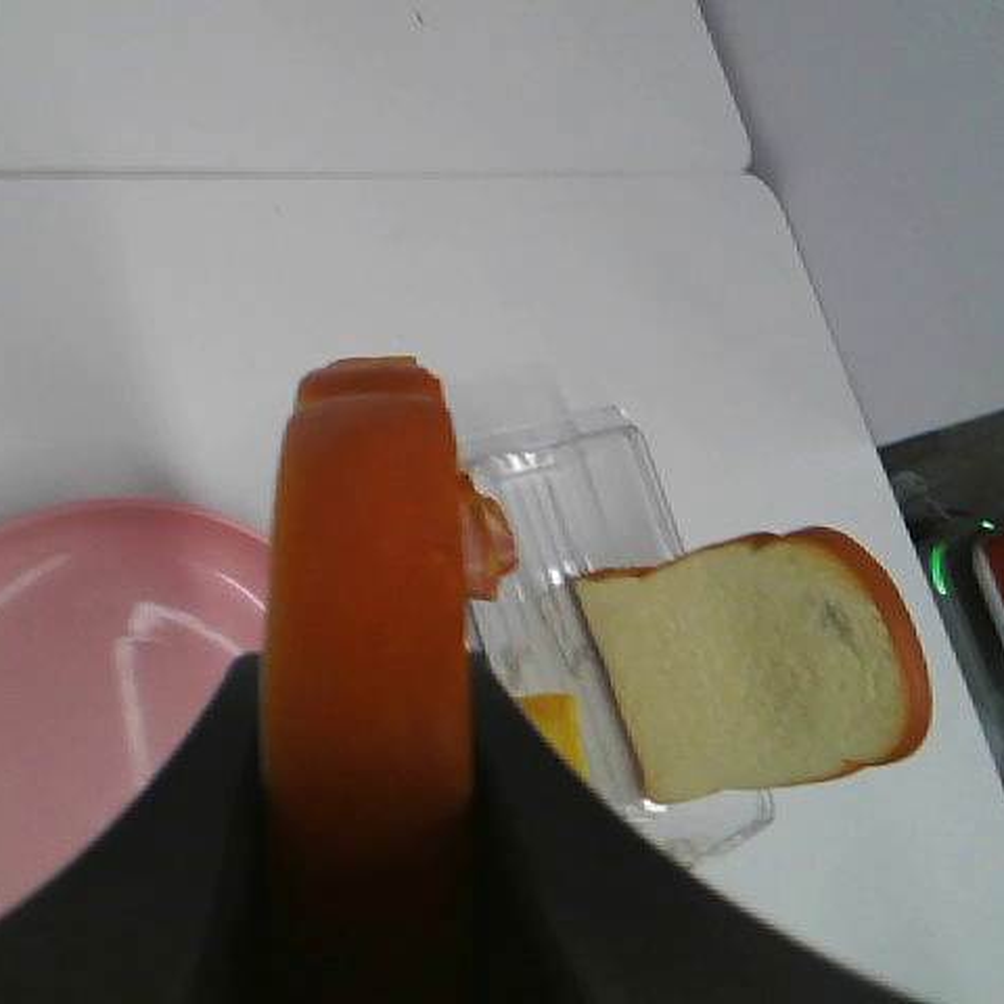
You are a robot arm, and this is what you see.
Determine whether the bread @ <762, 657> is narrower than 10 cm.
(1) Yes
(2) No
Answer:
(2)
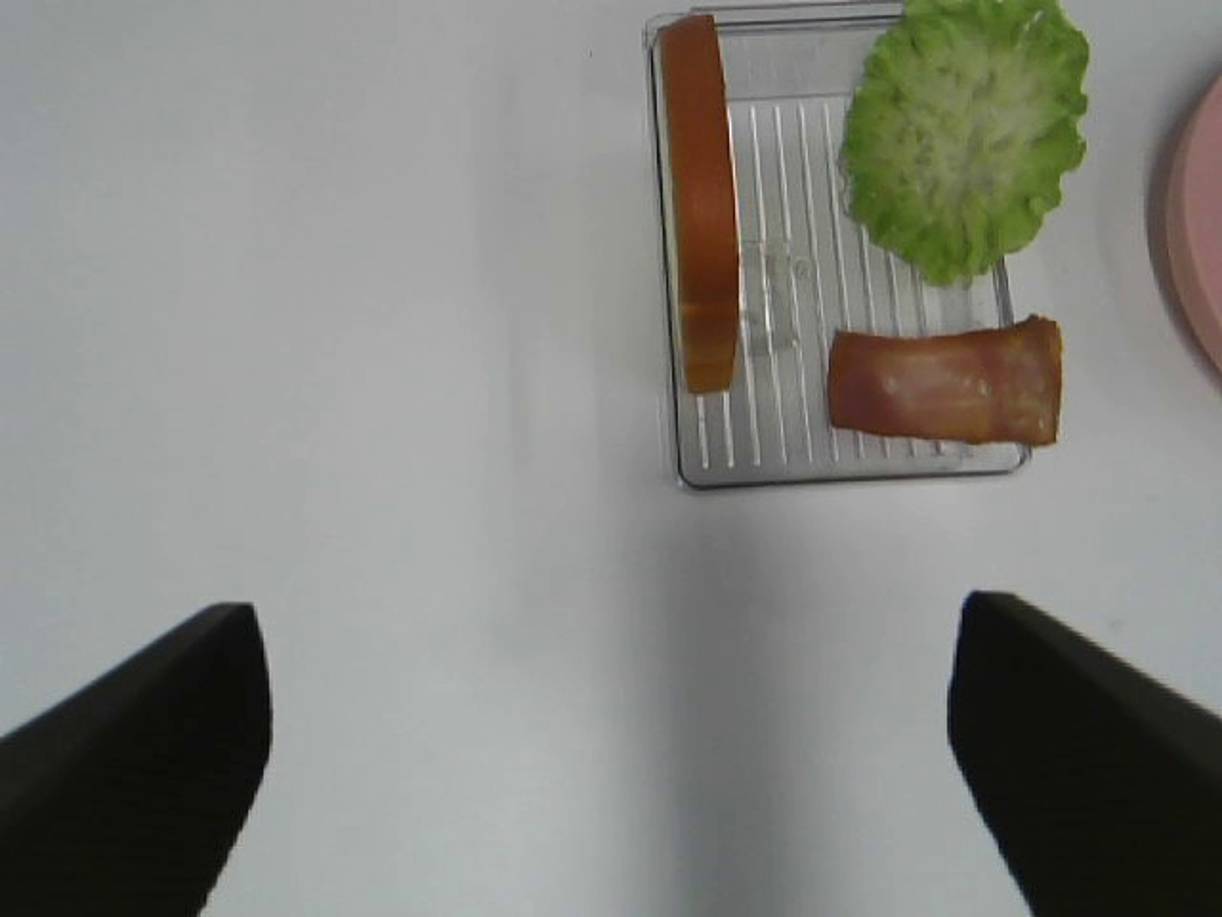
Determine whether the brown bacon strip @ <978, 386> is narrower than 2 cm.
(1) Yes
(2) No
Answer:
(2)
